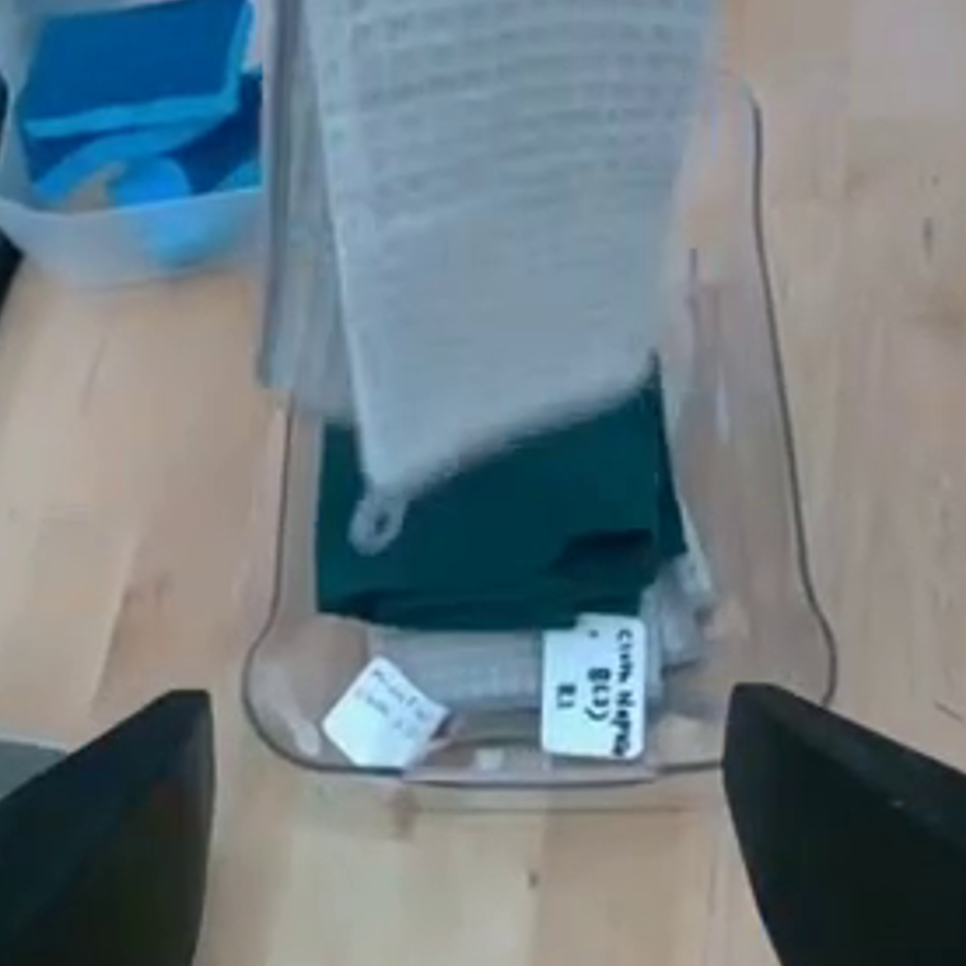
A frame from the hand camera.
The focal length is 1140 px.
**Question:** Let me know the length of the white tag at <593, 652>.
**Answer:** roughly 48 millimetres

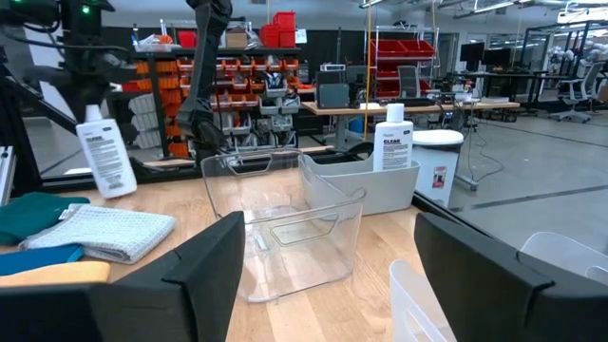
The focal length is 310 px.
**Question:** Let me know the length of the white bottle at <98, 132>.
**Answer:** roughly 179 millimetres

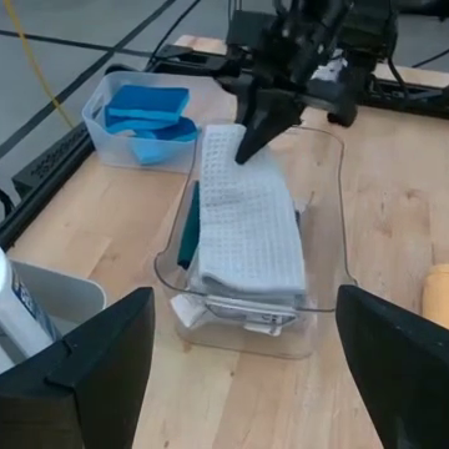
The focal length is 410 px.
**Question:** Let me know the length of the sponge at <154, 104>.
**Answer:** roughly 113 millimetres

